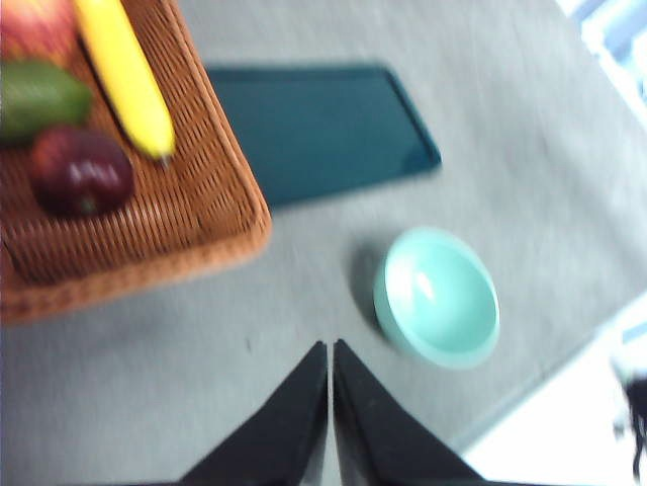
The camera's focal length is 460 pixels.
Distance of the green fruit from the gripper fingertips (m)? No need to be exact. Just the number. 0.29
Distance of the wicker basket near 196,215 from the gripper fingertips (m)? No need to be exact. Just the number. 0.28
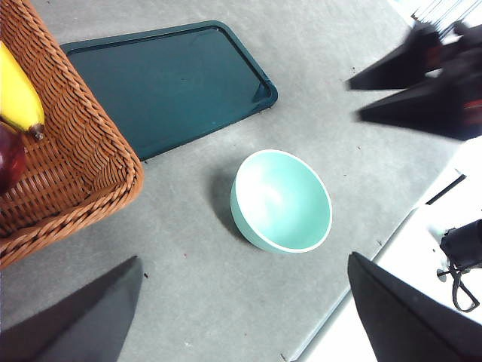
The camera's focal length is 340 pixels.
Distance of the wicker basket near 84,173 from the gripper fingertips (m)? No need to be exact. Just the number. 0.26
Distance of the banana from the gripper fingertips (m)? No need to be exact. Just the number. 0.27
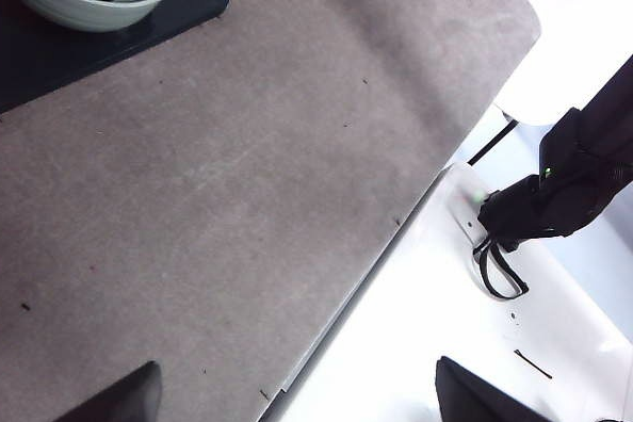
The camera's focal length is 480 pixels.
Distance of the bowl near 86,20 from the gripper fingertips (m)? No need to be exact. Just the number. 0.30
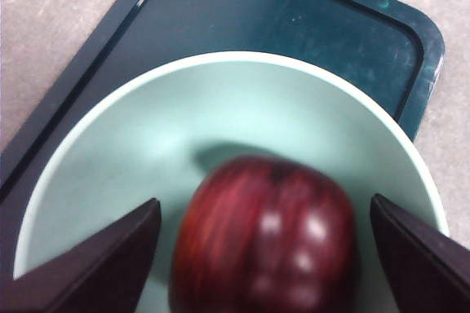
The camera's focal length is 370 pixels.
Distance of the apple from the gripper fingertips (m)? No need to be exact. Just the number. 0.02
